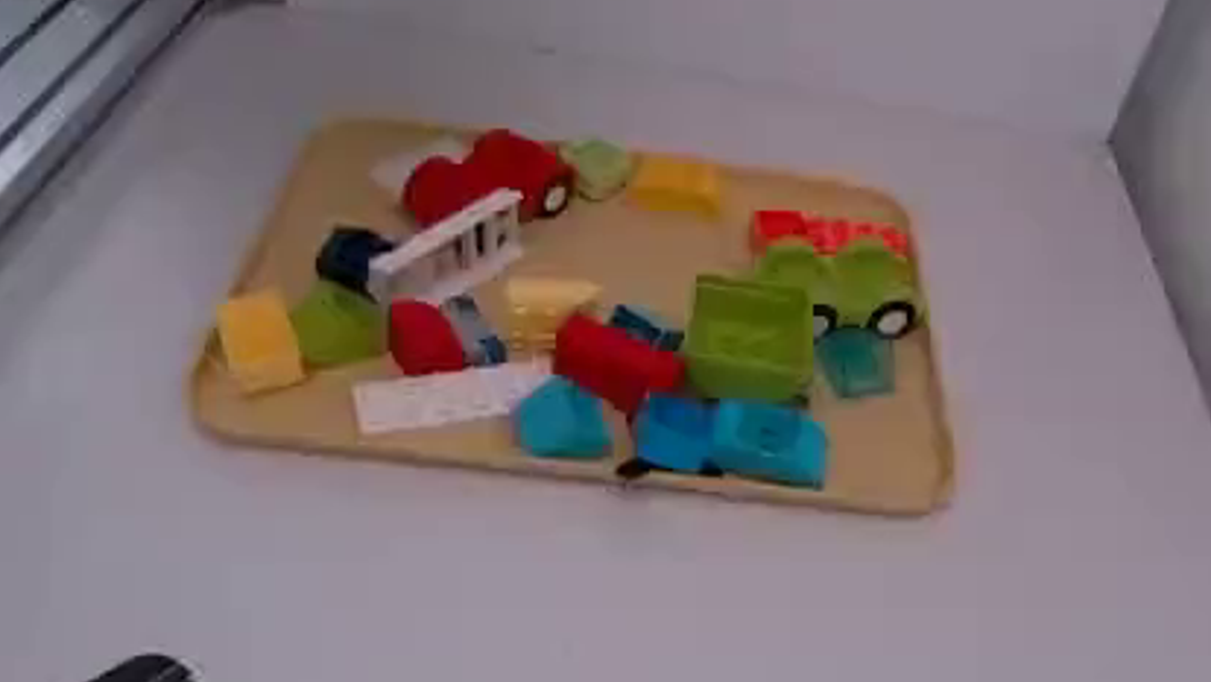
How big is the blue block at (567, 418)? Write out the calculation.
Actual size ≈ 4.2 cm
Edge pixels: (516, 418), (604, 418)
Apparent size = 604 − 516 = 88 px
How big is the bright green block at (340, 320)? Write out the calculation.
Actual size ≈ 4.2 cm
Edge pixels: (295, 334), (380, 309)
Apparent size = √((380 − 295)² + (334 − 309)²) = 89 px
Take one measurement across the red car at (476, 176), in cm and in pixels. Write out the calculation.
Actual size ≈ 9.5 cm
Edge pixels: (409, 181), (573, 171)
Apparent size = √((573 − 409)² + (181 − 171)²) = 164 px
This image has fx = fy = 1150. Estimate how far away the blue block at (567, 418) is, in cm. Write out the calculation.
Distance = focal length × actual size / apparent size = 1150 × 4.2 / 88 = 54.9 cm
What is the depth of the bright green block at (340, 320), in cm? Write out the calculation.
Distance = focal length × actual size / apparent size = 1150 × 4.2 / 89 = 54.3 cm
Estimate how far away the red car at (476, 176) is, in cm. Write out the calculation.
Distance = focal length × actual size / apparent size = 1150 × 9.5 / 164 = 66.6 cm
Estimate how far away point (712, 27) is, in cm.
83.5
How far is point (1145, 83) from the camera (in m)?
0.89
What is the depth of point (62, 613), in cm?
45.4
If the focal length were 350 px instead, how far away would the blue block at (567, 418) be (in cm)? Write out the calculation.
Distance = focal length × actual size / apparent size = 350 × 4.2 / 88 = 16.7 cm
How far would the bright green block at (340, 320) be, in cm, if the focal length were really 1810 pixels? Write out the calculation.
Distance = focal length × actual size / apparent size = 1810 × 4.2 / 89 = 85.4 cm
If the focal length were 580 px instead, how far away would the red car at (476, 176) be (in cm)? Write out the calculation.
Distance = focal length × actual size / apparent size = 580 × 9.5 / 164 = 33.6 cm
